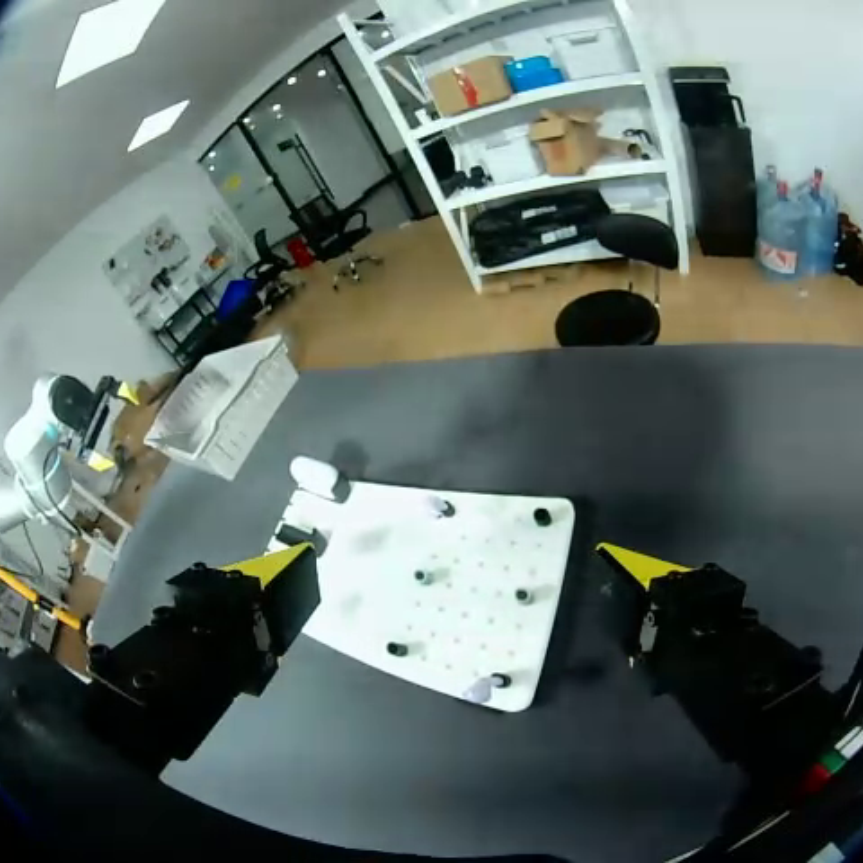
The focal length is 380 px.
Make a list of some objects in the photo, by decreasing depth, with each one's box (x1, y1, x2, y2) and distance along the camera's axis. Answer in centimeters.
- black office chair: [245, 228, 293, 286]; 357.2 cm
- black office chair: [295, 194, 383, 291]; 302.2 cm
- white metal shelf: [476, 239, 620, 277]; 174.3 cm
- white metal shelf: [444, 160, 667, 210]; 136.5 cm
- cardboard box: [530, 110, 604, 176]; 126.2 cm
- black office chair: [556, 214, 680, 347]; 105.9 cm
- white plastic basket: [146, 336, 298, 480]; 65.2 cm
- white pegboard: [282, 482, 575, 712]; 26.1 cm

